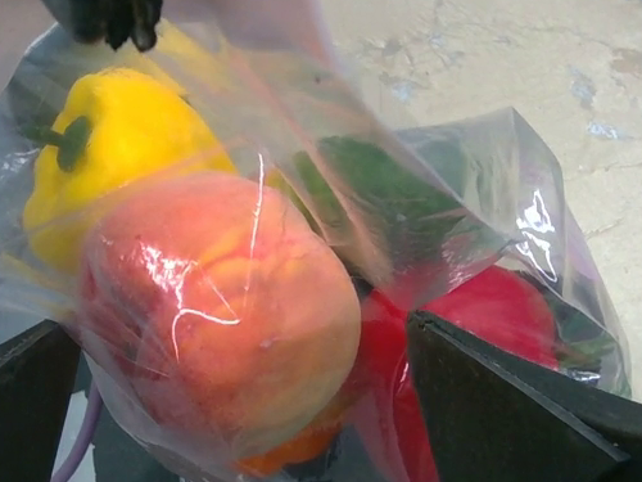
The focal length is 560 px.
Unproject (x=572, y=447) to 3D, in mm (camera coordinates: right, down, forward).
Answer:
(34, 28, 81)

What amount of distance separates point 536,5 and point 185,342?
1.442 ft

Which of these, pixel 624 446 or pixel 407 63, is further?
pixel 407 63

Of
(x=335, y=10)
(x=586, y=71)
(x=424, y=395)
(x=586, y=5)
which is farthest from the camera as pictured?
(x=335, y=10)

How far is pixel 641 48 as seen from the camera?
1.360 ft

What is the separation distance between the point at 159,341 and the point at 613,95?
0.378 meters

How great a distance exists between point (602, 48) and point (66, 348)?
42.0 cm

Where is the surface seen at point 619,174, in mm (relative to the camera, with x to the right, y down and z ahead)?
(179, -41, 361)

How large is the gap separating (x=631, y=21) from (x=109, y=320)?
0.448 metres

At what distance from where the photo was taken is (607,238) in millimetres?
339

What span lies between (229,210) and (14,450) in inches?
2.56

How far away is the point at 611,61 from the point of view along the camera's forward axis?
0.411m

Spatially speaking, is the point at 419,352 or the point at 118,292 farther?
the point at 419,352

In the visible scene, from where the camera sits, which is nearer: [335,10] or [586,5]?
[586,5]

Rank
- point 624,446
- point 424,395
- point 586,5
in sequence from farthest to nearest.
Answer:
point 586,5, point 424,395, point 624,446

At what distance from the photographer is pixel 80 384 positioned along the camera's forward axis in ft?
1.039

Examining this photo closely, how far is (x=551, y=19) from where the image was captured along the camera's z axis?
1.444ft

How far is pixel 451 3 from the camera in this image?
18.39 inches

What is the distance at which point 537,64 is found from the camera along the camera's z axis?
1.372ft

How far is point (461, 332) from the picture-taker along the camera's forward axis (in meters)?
0.134

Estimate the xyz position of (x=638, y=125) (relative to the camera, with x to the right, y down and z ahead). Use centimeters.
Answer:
(20.0, -7.4, 37.9)

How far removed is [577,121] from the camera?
1.268 feet

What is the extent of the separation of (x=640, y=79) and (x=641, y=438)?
39.6 cm
